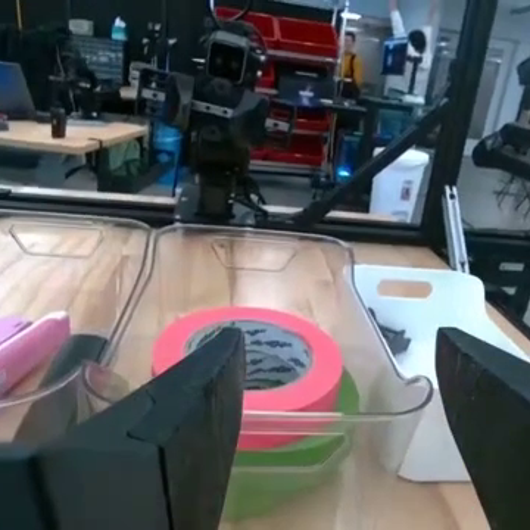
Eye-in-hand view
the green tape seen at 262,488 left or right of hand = left
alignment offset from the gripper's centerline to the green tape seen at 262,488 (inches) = left: 1, down: 6
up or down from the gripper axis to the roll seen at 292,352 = down
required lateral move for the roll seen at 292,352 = left
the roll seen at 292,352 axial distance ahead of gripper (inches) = 7
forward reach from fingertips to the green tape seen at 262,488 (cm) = 12
